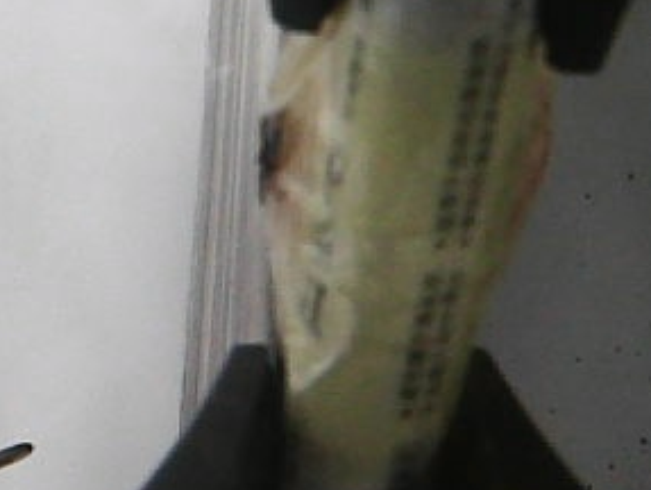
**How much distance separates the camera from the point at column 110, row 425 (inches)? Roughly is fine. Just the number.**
9

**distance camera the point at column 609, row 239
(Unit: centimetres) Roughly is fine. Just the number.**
105

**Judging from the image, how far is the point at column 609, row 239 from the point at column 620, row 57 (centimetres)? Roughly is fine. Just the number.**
19

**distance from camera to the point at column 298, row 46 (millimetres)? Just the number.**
94

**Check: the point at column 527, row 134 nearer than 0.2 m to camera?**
yes

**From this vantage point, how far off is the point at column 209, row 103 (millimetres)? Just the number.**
257

